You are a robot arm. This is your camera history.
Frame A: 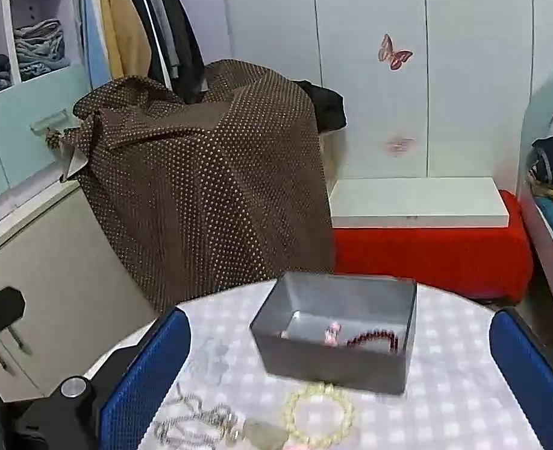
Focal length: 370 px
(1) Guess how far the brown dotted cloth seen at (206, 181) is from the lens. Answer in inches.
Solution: 29.7 inches
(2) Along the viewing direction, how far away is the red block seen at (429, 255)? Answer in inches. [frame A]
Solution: 45.7 inches
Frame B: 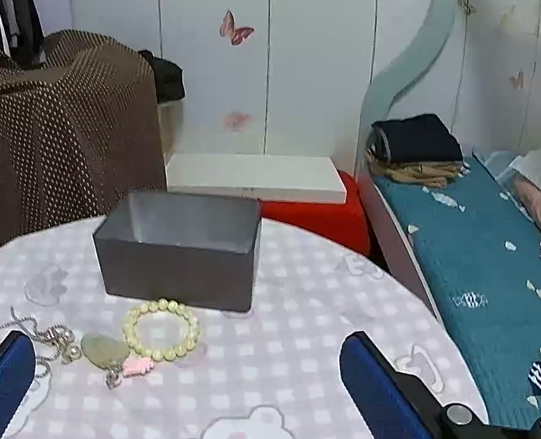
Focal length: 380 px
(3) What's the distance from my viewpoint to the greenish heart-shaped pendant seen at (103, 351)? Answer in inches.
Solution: 10.7 inches
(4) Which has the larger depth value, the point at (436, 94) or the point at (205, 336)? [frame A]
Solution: the point at (436, 94)
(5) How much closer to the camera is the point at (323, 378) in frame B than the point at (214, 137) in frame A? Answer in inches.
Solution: 17.8 inches
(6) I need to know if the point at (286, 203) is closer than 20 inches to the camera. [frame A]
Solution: no
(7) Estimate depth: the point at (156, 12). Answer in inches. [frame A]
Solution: 43.3 inches
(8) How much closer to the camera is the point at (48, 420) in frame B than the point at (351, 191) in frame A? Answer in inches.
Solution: 45.9 inches
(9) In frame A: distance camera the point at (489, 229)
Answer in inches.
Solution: 41.9 inches
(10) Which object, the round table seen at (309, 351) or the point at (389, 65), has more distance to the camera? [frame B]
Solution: the point at (389, 65)
